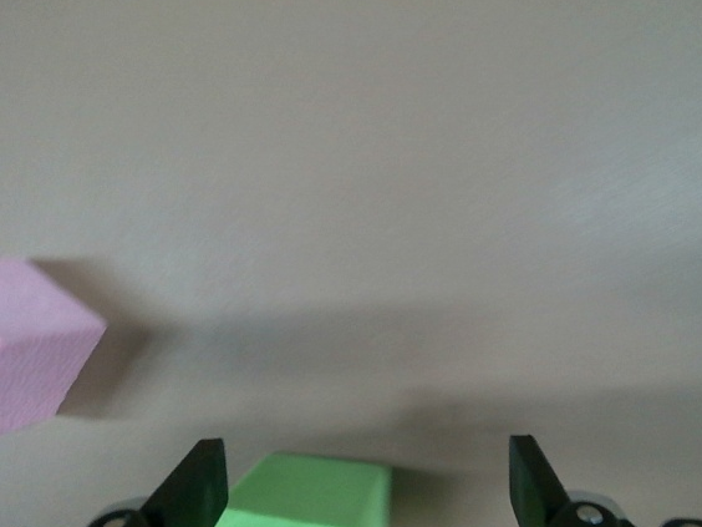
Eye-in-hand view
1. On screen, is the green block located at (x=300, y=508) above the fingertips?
No.
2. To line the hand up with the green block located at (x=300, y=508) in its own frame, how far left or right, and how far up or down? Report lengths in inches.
The gripper should go 1.1in left and 1.3in down.
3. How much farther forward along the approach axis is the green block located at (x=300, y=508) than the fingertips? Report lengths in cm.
1.3cm along the approach axis.
